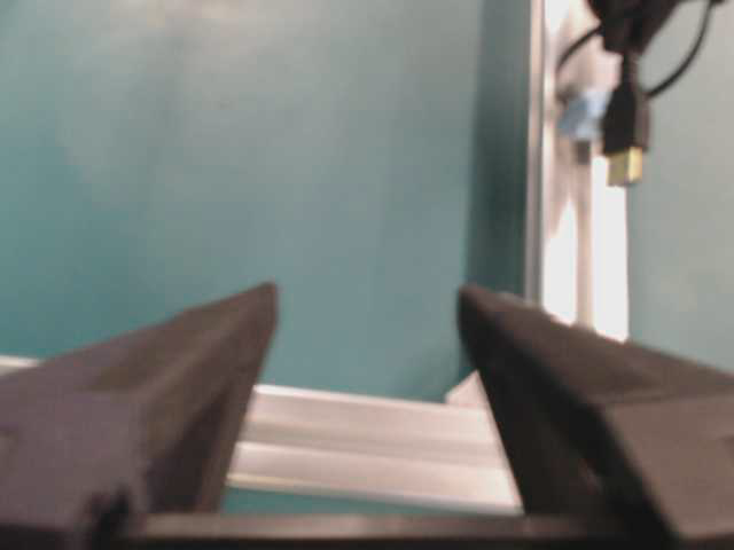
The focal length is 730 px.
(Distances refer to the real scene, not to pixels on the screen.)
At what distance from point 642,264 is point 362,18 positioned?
6.26 inches

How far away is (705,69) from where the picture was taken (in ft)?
1.072

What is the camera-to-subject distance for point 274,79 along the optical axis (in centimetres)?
30.8

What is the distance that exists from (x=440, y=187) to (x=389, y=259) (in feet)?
0.127

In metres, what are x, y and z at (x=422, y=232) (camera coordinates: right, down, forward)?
(0.027, -0.015, 0.286)

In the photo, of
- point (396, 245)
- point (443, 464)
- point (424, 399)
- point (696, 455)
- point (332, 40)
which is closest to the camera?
point (696, 455)

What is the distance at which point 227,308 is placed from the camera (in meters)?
0.127

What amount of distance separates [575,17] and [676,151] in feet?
0.234

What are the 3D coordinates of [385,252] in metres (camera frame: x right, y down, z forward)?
(0.012, -0.007, 0.281)

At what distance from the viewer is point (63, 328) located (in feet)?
0.858

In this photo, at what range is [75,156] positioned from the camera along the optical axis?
0.287 m

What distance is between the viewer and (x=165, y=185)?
28.6cm

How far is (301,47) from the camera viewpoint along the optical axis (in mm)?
315

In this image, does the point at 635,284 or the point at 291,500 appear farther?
the point at 635,284

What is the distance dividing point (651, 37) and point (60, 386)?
0.231 metres

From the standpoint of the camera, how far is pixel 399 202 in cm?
29.0

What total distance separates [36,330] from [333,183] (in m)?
0.123

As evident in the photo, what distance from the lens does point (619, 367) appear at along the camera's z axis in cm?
9.2

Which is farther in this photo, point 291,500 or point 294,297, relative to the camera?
point 294,297

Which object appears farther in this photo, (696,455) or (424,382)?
(424,382)

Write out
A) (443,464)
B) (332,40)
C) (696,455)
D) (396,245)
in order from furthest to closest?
(332,40)
(396,245)
(443,464)
(696,455)

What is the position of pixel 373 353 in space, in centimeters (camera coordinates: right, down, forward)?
(0.7, 3.0, 26.6)

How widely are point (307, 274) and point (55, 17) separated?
0.526 ft
